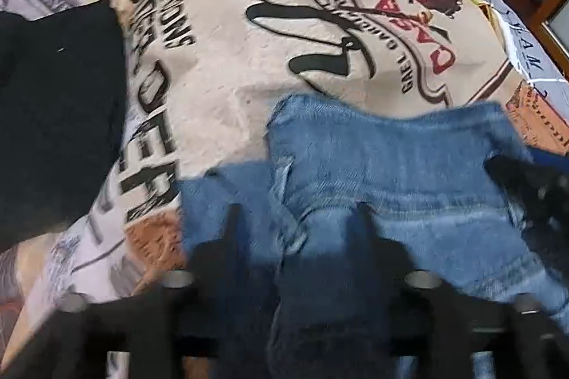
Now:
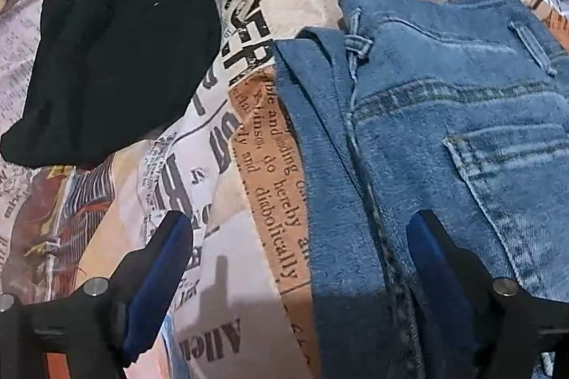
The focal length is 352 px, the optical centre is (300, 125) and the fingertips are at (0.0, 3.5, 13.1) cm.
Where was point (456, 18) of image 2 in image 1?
[424, 156]
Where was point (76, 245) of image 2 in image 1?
out of view
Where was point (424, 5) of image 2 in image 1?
[384, 137]
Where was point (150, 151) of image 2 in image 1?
[53, 256]
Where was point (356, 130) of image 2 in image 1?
[274, 376]
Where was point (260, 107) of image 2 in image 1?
[163, 260]
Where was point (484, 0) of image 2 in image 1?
[461, 118]
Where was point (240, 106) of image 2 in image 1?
[140, 252]
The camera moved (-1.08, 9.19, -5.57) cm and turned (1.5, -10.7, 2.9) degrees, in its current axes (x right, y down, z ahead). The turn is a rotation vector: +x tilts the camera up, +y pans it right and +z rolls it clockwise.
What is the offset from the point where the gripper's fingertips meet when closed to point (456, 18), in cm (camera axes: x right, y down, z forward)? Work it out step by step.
Match in image 1: (424, 156)
Lens distortion: too large to triangulate
Estimated depth ≈ 21.7 cm
Right of the camera ≈ 10.8 cm
Down from the camera ≈ -7.4 cm
From the fingertips = (right, down, depth) - fingertips = (10.8, -7.4, 21.7) - (0.0, 3.5, 13.1) = (10.8, -10.9, 8.6) cm
Would closing now pinch that exact spot? no
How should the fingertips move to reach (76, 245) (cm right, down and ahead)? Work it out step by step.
Match in image 1: out of view, so can't triangulate
Estimated depth ≈ 24.7 cm
Right of the camera ≈ -19.3 cm
Down from the camera ≈ 10.4 cm
From the fingertips = (right, down, depth) - fingertips = (-19.3, 10.4, 24.7) - (0.0, 3.5, 13.1) = (-19.3, 6.9, 11.6) cm
Would closing now pinch that exact spot? no
